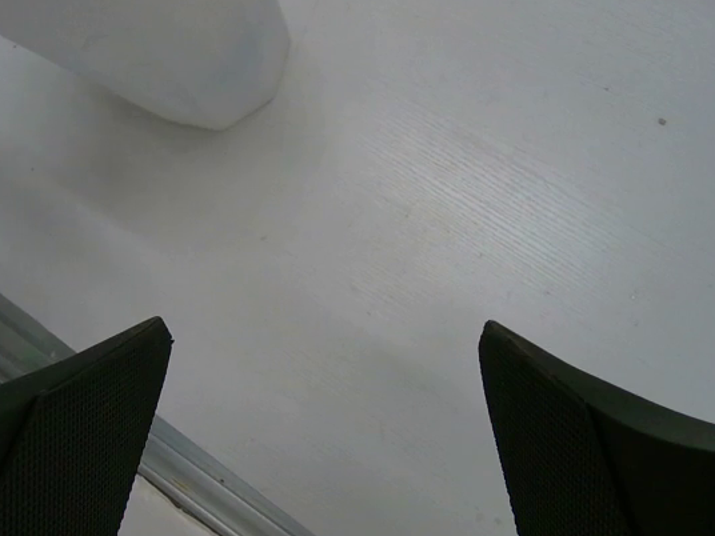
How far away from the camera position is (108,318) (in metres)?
0.524

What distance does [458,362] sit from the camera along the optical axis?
0.467 meters

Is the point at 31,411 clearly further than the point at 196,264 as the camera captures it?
No

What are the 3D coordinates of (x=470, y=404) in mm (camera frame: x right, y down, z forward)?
(99, 121, 462)

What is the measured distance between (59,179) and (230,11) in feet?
0.986

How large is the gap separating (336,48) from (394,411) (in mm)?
354

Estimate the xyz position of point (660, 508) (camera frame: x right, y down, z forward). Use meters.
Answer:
(0.038, 0.030, 0.066)

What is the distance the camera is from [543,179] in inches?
18.63

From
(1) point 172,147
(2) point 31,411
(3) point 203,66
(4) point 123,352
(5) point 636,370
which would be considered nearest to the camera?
(2) point 31,411

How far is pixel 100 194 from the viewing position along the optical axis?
1.767 ft

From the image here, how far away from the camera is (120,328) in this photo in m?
0.520

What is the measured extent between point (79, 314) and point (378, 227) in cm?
32.1

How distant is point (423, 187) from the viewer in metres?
0.489

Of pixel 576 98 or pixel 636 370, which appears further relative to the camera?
pixel 576 98

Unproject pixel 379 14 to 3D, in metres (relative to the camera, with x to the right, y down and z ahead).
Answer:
(0.022, -0.250, 0.513)

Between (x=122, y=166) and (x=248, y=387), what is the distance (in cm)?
26.6

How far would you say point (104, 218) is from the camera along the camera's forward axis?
535mm

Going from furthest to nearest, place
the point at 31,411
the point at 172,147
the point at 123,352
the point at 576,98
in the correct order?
1. the point at 172,147
2. the point at 576,98
3. the point at 123,352
4. the point at 31,411

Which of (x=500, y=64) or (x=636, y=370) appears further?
(x=500, y=64)

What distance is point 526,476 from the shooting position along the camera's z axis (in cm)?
11.3

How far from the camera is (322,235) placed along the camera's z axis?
49.8cm

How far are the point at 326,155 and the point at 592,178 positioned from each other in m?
0.244

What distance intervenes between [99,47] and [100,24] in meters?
0.028
